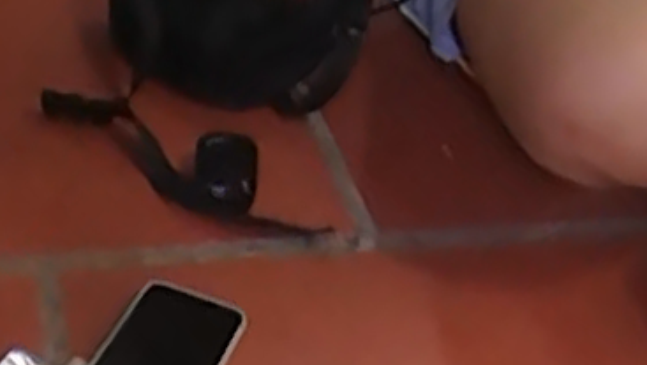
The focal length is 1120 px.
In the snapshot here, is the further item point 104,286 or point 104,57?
point 104,57

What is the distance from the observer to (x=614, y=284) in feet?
2.928

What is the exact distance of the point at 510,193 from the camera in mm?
969

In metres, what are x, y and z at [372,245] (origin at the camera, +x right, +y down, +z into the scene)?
(0.037, 0.049, 0.878)

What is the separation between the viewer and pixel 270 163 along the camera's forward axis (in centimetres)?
90.9

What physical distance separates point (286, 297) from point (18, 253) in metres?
0.200

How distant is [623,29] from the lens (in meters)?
0.849

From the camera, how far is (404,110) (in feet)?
3.366

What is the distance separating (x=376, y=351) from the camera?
786 mm

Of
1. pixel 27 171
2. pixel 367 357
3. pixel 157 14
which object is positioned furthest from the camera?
pixel 157 14

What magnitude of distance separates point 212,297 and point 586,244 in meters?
0.316

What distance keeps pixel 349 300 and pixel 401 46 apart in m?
0.328

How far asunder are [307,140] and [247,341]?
0.756 feet

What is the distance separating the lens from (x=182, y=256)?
0.827m

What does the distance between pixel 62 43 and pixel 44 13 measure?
5.3 centimetres

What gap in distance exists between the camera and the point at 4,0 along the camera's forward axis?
104.8 centimetres

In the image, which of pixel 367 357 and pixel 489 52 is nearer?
pixel 367 357

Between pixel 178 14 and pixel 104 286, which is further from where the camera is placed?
pixel 178 14

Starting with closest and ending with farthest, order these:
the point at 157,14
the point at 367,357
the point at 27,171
1. the point at 367,357
2. the point at 27,171
3. the point at 157,14

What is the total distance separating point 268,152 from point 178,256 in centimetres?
13.7

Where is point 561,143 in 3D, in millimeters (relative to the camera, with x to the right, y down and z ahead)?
(175, -29, 862)

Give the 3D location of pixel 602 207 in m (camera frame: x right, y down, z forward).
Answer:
(0.223, 0.020, 0.944)

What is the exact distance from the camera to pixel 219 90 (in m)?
0.999
